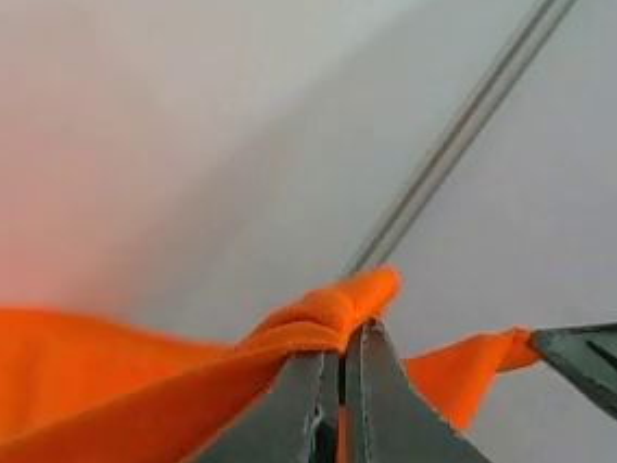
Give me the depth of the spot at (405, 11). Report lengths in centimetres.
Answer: About 74.4 cm from the camera.
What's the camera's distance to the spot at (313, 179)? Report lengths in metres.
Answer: Around 0.846 m.
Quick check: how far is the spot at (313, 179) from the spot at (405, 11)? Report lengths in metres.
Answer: Roughly 0.192 m.
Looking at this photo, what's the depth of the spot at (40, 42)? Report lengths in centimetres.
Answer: 51.5 cm, roughly.
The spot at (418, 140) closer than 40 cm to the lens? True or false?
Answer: false
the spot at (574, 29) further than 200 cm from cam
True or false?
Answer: false
